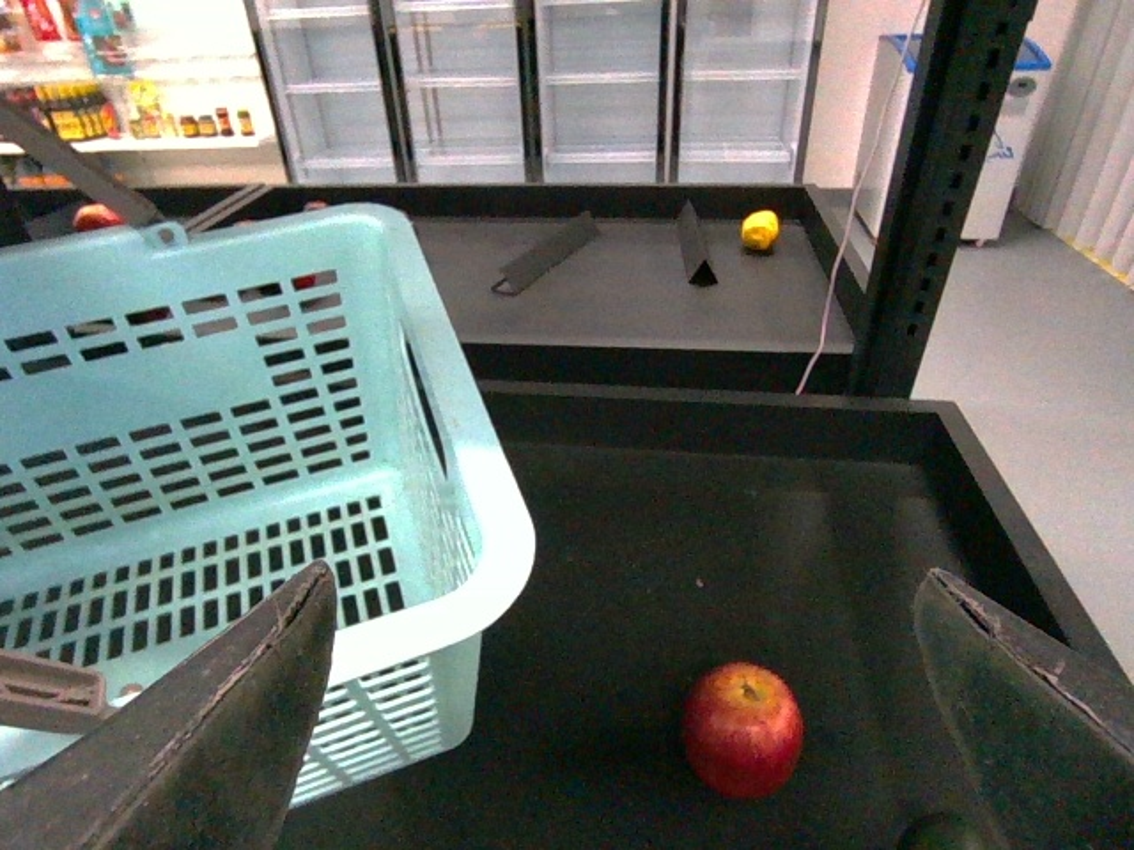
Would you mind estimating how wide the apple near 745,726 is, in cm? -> 8.0 cm.
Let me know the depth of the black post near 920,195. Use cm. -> 66.6 cm.
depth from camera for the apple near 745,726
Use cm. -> 45.3 cm.
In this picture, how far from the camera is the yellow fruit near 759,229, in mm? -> 1281 mm.
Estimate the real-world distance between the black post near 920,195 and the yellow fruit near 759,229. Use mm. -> 631 mm.
